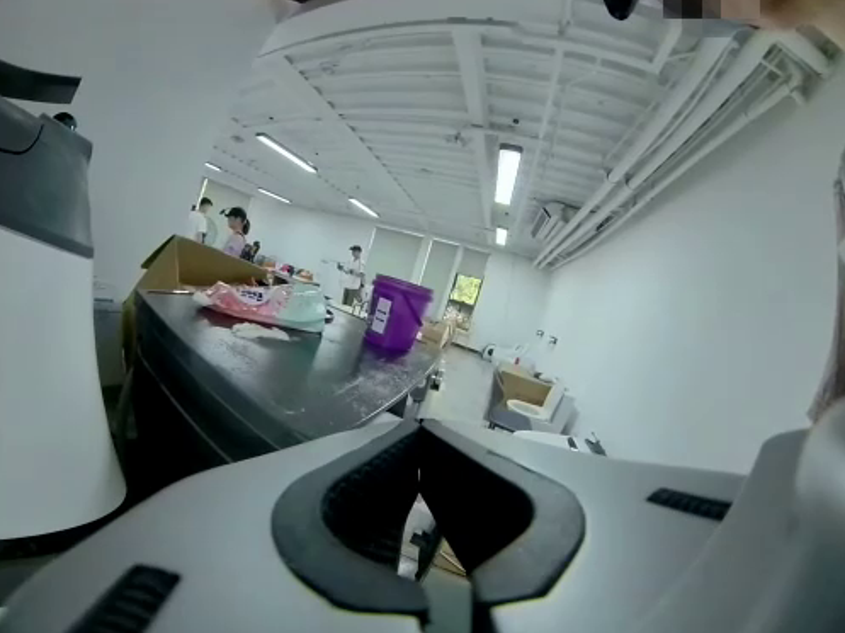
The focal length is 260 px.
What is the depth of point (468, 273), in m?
4.08
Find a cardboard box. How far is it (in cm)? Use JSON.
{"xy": [182, 262], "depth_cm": 76.3}
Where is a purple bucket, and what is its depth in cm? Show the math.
Position in the image: (398, 305)
Edge pixels: (369, 307), (420, 322)
Span in the image = sqrt((420 - 369)**2 + (322 - 307)**2) = 53 px
True span ~ 12.7 cm
Distance = focal length * true span / span in the image = 260 * 12.7 / 53 = 62.3 cm
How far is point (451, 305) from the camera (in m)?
4.13
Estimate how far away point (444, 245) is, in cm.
406.4
